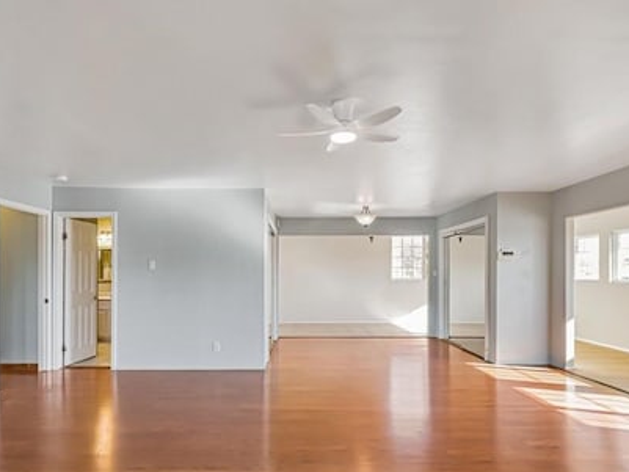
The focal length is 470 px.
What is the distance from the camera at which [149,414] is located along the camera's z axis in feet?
13.6

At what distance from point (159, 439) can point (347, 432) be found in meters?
1.50

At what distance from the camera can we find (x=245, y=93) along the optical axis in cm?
307

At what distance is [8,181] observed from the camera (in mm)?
5278

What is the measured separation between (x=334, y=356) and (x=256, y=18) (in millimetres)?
6020

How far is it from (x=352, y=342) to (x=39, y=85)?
23.8ft

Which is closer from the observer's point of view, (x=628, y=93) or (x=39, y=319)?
(x=628, y=93)

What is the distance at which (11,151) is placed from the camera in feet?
14.4

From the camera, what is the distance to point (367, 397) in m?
4.89

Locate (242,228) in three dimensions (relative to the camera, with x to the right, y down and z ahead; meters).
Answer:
(-0.98, -0.09, 6.29)

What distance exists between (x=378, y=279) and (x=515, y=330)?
5.51 metres

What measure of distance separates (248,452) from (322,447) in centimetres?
54

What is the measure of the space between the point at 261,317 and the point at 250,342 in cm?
37

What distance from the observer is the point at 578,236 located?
9402 mm

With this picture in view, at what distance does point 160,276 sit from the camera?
6179 millimetres

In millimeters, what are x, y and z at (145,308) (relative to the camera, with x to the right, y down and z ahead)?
(-2256, 967, 6123)

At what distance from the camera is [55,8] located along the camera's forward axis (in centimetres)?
208

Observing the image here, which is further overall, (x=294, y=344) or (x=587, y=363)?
(x=294, y=344)

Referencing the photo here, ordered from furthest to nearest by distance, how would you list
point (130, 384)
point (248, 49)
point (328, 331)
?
point (328, 331) → point (130, 384) → point (248, 49)

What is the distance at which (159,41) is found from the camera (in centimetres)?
241

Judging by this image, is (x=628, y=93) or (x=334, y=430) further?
(x=334, y=430)

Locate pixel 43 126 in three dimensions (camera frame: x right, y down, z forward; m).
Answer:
(-2.13, -0.85, 3.69)

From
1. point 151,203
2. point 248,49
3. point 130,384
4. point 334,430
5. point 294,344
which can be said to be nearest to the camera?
point 248,49
